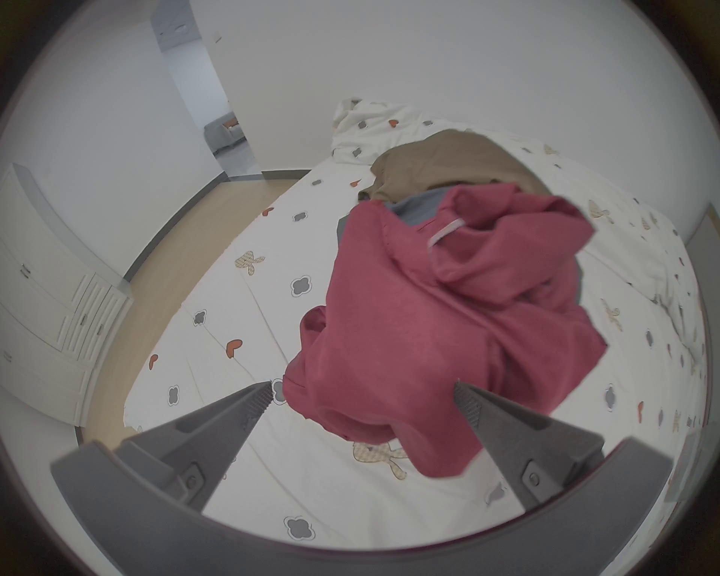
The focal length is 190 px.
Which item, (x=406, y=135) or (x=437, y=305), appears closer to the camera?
(x=437, y=305)

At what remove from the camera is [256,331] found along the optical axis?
0.323 meters

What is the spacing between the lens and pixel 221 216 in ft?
4.581

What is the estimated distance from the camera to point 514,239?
95 millimetres

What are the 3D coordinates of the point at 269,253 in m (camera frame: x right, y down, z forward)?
(-0.212, -0.084, 0.429)

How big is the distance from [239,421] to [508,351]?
156 millimetres

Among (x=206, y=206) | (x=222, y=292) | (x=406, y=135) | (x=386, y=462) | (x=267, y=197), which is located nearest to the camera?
(x=386, y=462)

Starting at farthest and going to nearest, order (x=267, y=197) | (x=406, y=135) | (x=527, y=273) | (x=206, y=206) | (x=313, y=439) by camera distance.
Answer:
(x=206, y=206)
(x=267, y=197)
(x=406, y=135)
(x=313, y=439)
(x=527, y=273)

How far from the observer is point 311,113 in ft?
2.847

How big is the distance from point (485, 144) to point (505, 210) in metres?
0.261

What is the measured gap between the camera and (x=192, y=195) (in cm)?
170.4

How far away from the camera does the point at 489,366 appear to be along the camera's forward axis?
0.349 ft

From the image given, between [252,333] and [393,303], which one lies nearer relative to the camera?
[393,303]

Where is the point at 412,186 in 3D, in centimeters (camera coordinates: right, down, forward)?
(7.4, -14.4, 25.0)

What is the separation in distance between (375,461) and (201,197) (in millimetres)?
2835

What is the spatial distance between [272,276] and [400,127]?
63.8cm

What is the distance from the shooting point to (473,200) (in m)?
0.111

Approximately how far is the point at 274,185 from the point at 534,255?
187.7 cm

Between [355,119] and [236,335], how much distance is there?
0.802m

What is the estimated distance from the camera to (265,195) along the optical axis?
143.0cm

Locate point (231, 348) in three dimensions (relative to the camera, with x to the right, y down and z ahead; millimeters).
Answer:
(-237, 109, 311)

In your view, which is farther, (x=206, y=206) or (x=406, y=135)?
(x=206, y=206)

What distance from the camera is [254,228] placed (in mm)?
499
